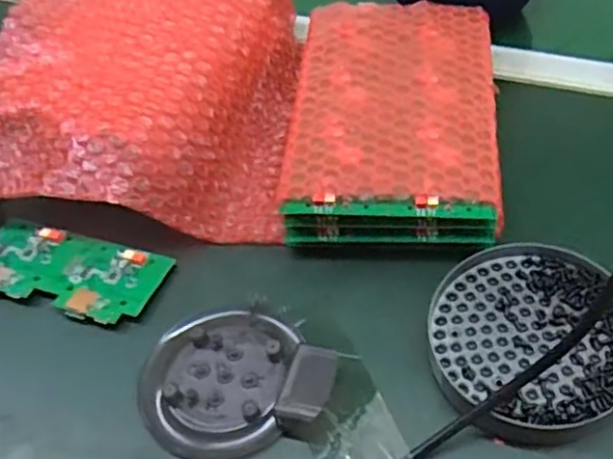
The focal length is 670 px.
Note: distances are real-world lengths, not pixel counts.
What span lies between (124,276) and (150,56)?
14.9 centimetres

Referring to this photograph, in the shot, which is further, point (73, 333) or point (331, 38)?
point (331, 38)

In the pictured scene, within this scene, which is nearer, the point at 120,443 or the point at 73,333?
the point at 120,443

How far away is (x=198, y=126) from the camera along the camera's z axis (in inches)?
17.61

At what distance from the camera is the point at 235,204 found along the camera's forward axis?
0.446 meters

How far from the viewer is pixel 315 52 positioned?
481mm

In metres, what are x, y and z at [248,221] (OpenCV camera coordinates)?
(-0.036, -0.005, 0.437)

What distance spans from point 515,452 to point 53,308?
0.272 meters

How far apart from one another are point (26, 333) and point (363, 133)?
0.227 m

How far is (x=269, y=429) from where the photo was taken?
1.123 ft

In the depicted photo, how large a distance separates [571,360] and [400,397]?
0.094 metres

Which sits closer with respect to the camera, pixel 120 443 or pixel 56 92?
pixel 120 443

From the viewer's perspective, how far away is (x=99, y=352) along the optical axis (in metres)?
0.390

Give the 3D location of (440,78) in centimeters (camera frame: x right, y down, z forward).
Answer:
(9.1, -10.1, 44.5)

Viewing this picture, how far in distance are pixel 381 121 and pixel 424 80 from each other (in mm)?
50

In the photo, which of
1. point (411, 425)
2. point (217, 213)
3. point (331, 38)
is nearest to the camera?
point (411, 425)

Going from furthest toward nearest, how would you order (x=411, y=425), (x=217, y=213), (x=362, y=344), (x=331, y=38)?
(x=331, y=38) > (x=217, y=213) > (x=362, y=344) > (x=411, y=425)

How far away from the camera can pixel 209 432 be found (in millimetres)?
347

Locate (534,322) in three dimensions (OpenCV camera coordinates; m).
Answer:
(0.126, 0.052, 0.355)

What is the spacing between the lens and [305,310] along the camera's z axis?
398 mm

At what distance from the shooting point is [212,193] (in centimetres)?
44.4

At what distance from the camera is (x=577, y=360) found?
1.106 ft

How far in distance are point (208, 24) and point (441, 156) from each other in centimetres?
19.5
